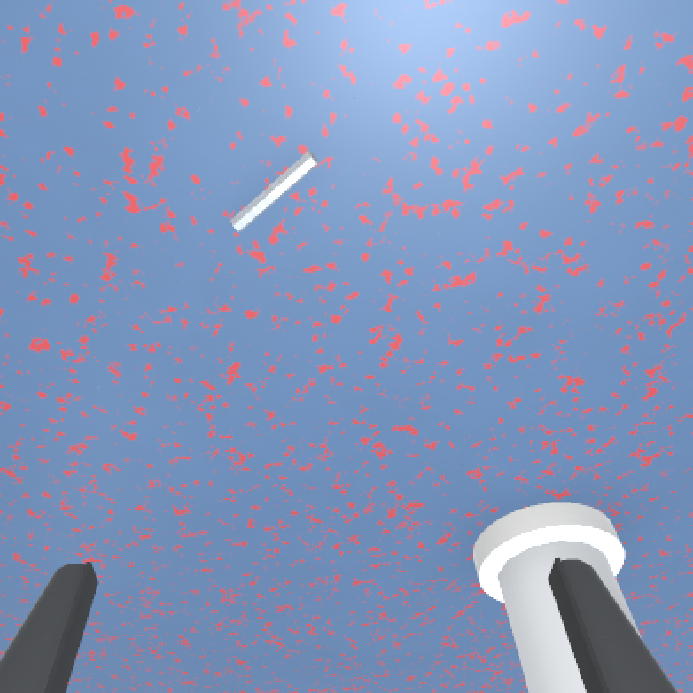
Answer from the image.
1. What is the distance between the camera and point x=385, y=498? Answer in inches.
15.3 inches
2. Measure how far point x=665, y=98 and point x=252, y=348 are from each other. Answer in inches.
7.8 inches
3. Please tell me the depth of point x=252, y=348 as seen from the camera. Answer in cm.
31.2 centimetres
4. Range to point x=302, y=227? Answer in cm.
27.5 centimetres
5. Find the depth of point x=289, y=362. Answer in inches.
12.6 inches
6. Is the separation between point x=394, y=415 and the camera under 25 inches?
yep
